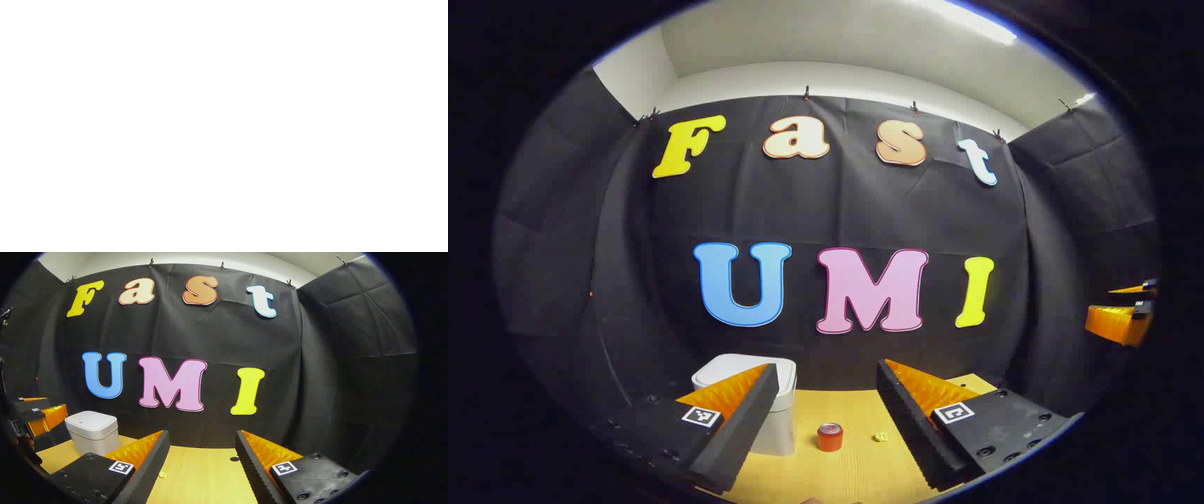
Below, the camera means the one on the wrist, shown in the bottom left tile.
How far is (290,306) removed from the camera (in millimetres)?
833

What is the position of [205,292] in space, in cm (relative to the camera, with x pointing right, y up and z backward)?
(-9.0, 55.5, -69.8)

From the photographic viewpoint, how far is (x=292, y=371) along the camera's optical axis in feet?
2.780

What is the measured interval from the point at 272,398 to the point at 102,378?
994 mm

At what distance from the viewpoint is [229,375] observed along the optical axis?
0.759m

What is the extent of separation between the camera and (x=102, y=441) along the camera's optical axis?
343mm

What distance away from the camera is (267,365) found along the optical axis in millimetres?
803

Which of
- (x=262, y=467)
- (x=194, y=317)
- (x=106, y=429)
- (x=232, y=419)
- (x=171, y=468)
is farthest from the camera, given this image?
(x=232, y=419)

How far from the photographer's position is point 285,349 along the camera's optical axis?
82.5 centimetres

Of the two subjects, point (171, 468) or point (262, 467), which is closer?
point (262, 467)

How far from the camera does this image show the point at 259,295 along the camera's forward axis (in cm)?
76.9

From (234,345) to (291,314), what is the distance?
0.513 meters

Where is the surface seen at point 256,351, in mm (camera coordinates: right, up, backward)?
(183, 162, -780)

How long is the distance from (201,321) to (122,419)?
2.556ft

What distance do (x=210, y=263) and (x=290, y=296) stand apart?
648 millimetres

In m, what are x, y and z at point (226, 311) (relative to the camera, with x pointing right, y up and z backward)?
(0.028, 0.416, -0.727)

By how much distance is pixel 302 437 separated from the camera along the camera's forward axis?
2.569 feet

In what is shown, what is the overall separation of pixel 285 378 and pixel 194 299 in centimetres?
75.2

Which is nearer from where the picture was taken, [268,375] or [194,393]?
[194,393]

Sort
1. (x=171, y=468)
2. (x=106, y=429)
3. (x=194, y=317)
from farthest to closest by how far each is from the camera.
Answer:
(x=194, y=317)
(x=171, y=468)
(x=106, y=429)

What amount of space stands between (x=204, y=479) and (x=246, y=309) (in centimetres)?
103.5

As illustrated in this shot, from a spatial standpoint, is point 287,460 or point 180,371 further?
point 180,371

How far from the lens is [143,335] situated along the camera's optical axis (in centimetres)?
64.1
